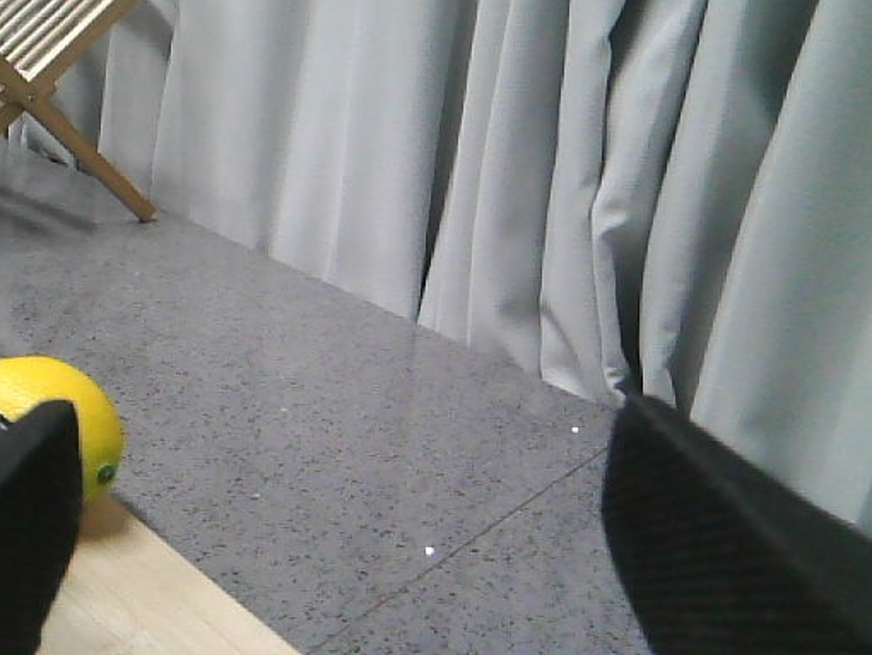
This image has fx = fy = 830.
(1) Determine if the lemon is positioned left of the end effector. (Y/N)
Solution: Y
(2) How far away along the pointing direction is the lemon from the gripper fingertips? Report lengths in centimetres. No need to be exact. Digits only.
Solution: 22
